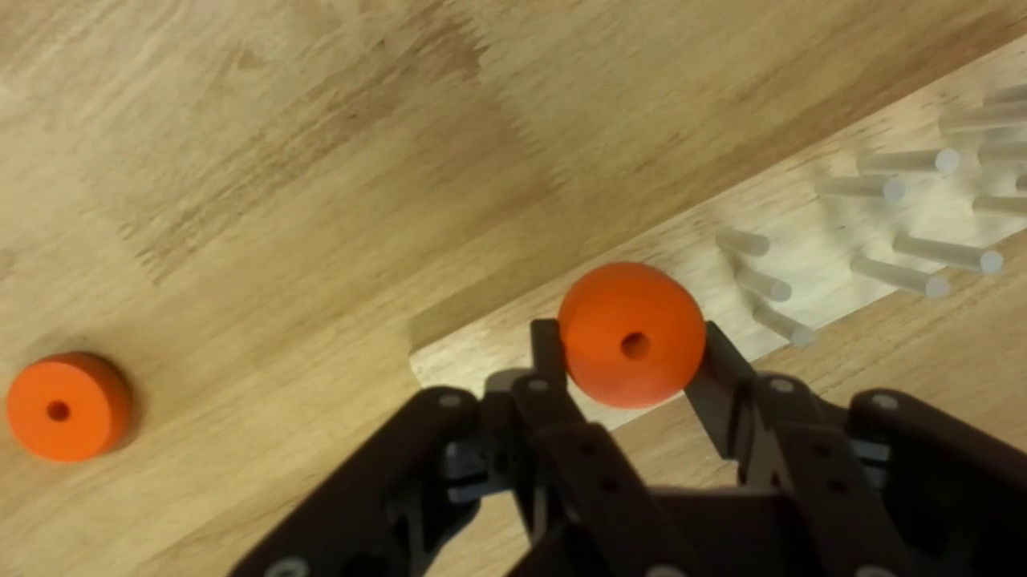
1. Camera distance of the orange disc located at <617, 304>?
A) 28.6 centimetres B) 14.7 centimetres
B
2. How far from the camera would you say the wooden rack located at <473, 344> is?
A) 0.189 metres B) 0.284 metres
A
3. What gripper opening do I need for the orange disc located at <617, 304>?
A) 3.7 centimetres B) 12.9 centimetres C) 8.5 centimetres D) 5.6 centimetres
A
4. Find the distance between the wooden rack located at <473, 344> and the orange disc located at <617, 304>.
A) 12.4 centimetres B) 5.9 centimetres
B
